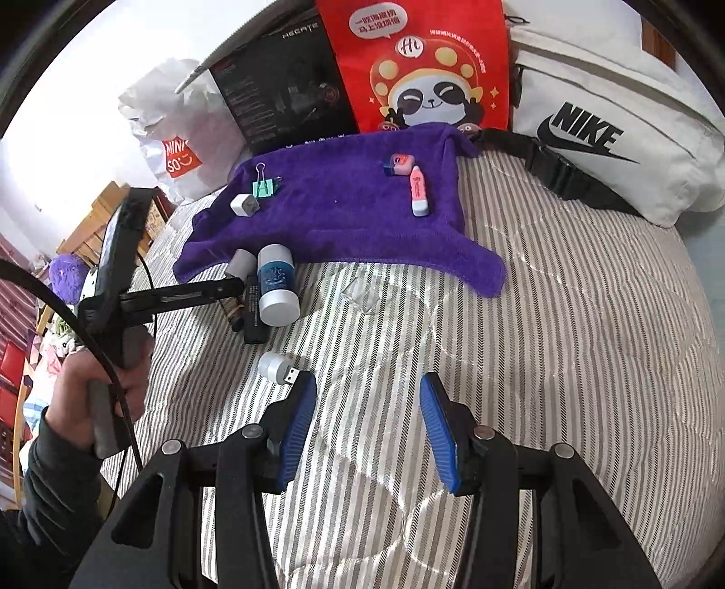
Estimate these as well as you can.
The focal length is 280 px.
**Question:** If you stretched a string from the small white USB plug at pixel (277, 367) straight to the spot at pixel (200, 311), how long would it be?
**Answer:** 162 millimetres

**Question:** So how far is the black headset box at pixel (286, 104) from the spot at pixel (408, 132)?
**Answer:** 207 millimetres

**Question:** Depth reading at the small white USB plug at pixel (277, 367)?
**Answer:** 201 millimetres

**Question:** From this vantage point, how far off is the spot at pixel (264, 156)?
**Answer:** 390 millimetres

